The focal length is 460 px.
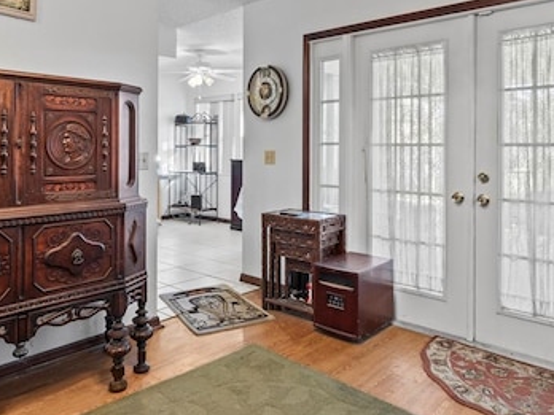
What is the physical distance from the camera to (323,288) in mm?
3279

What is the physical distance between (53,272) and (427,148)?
249 cm

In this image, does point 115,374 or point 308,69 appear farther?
point 308,69

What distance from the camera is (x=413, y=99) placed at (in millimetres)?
3285

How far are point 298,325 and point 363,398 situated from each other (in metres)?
1.02

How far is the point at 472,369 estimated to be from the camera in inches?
111

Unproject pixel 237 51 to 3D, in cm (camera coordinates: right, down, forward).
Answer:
(-57, -227, 640)

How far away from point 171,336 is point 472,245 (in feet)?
6.80

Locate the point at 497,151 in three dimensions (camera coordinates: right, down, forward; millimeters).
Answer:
(1382, -365, 2955)

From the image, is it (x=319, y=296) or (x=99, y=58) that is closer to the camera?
(x=99, y=58)

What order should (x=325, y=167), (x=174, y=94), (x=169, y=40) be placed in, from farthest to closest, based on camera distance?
(x=174, y=94), (x=169, y=40), (x=325, y=167)

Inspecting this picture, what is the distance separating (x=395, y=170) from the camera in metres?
3.45

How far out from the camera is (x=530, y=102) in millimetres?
2798

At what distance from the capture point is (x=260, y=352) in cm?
293

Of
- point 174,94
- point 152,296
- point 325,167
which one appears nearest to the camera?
point 152,296

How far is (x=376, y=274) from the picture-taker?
330cm

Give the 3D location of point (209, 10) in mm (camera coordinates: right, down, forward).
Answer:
(-690, -2004, 4409)

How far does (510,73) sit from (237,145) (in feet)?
18.3

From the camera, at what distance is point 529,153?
285 cm

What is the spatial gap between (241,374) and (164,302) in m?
1.30

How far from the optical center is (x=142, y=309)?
2582mm

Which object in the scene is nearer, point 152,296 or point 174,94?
point 152,296

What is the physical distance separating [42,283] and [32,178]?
486mm
